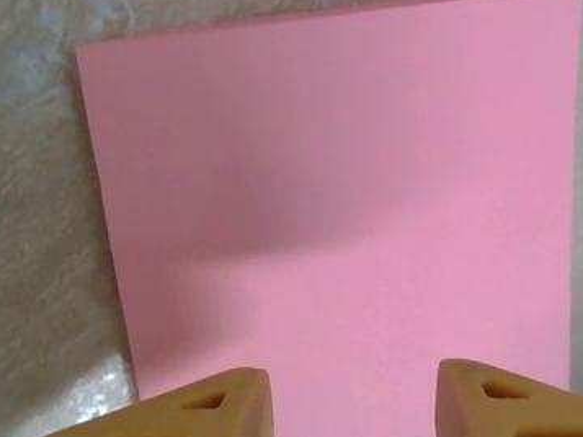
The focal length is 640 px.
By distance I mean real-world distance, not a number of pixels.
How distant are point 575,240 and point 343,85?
11.2cm

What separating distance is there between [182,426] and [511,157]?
0.248 feet

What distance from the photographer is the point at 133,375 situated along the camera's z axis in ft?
0.350

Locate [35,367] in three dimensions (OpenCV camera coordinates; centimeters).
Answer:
(-3.7, 2.1, 9.7)

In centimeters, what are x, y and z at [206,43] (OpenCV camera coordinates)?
(-1.2, -2.5, 9.0)

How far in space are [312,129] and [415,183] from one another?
0.074 ft

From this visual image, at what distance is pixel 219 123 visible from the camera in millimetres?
88

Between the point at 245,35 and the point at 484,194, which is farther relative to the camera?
the point at 484,194

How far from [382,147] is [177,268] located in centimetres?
3.6

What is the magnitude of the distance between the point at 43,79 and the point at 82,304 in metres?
0.034

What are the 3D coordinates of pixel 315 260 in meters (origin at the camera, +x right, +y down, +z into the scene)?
(0.004, 0.006, 0.100)

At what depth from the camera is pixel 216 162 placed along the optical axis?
0.291 ft

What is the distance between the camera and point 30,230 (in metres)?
0.090

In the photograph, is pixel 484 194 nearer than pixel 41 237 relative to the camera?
No

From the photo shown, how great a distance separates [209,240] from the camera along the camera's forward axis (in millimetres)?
92

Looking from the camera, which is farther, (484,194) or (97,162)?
(484,194)

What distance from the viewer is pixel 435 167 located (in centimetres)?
10.6

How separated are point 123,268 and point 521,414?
5.8cm

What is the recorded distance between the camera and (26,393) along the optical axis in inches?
3.84

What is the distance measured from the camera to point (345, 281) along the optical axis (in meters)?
0.104

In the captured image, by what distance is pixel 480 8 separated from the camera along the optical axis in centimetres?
10.4
